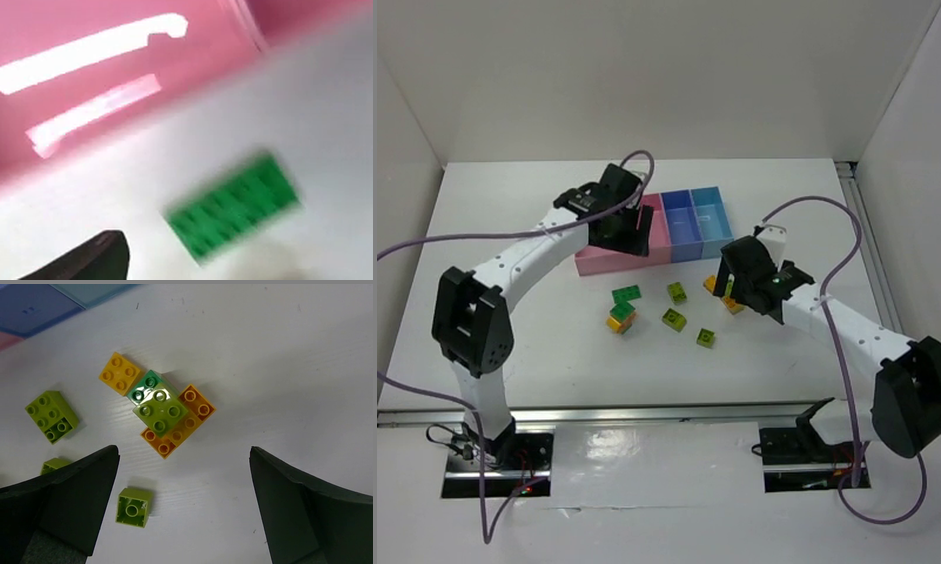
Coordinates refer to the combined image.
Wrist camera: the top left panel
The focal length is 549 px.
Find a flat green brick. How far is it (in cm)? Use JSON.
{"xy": [231, 208], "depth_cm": 28.3}
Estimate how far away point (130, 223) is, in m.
0.288
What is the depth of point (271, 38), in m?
0.261
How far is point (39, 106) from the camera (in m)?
0.265
